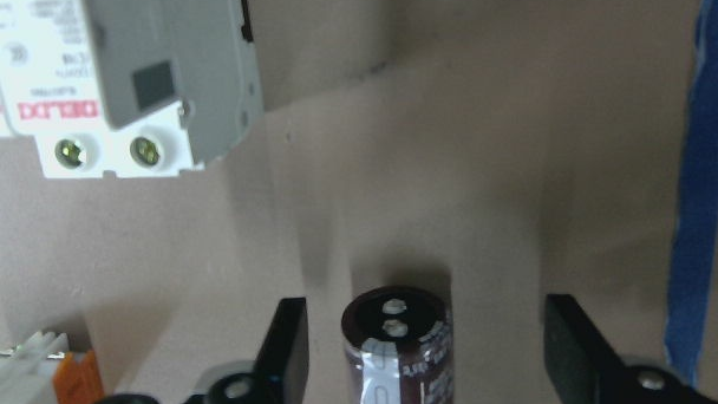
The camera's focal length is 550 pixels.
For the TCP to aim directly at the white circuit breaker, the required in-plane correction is 56 mm to the left and 85 mm up.
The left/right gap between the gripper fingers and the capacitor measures 8 mm to the left.
